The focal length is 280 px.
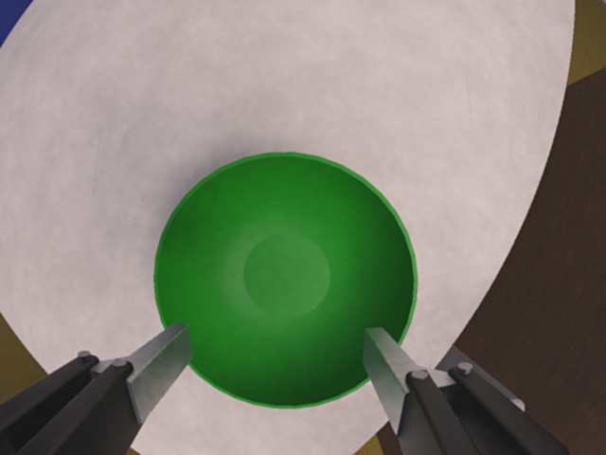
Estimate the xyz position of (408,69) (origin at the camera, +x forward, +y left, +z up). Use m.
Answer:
(0.233, -0.104, 0.155)

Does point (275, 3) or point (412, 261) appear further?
point (275, 3)

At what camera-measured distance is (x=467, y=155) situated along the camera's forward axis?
0.774 feet

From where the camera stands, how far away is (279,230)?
0.231 metres

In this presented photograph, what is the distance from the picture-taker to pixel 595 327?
0.279 metres

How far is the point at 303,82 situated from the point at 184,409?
0.349 m

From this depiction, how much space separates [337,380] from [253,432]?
13.8 cm

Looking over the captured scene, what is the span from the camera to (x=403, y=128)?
23.5 centimetres

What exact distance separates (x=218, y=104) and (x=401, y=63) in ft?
0.592

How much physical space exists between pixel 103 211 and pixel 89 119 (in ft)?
0.352

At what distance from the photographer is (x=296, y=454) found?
0.242m

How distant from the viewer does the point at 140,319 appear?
236mm

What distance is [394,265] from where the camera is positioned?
0.639 feet

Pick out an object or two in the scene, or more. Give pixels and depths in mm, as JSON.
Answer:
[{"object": "bowl", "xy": [284, 278], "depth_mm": 233}]

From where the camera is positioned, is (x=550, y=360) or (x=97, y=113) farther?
(x=550, y=360)

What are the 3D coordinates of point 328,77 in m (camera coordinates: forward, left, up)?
(0.233, -0.023, 0.138)

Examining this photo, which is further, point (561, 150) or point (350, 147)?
point (561, 150)

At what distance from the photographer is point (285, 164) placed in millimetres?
184
